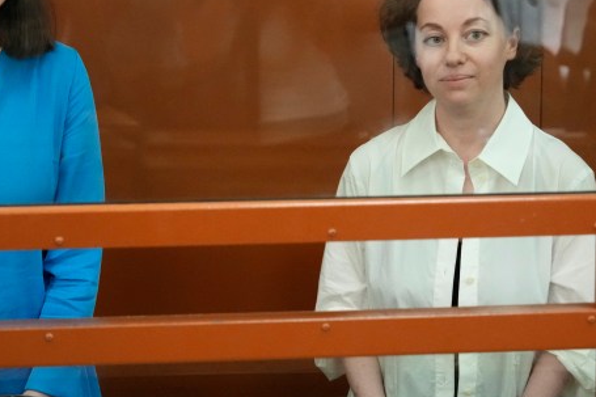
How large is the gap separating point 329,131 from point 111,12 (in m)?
0.41

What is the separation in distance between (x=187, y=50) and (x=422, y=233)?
1.64 feet

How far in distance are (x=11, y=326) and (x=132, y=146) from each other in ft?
1.17

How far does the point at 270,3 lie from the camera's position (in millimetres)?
2351

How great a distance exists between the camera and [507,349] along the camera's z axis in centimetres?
245

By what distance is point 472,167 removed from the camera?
245 centimetres

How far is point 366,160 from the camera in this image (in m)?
2.41

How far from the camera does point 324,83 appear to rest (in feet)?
7.81

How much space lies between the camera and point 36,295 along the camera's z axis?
235 cm

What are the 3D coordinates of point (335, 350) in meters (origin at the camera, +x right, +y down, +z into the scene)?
(0.06, 0.26, 2.40)

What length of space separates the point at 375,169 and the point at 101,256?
18.9 inches

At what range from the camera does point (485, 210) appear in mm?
2430

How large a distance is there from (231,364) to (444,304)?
0.38 m

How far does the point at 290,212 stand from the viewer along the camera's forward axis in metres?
2.37

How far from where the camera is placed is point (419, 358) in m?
2.48

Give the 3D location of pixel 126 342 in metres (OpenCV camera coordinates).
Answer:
(-0.28, 0.24, 2.35)

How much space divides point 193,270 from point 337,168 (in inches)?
11.7

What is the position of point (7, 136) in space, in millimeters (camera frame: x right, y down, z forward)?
(-474, -100, 2315)
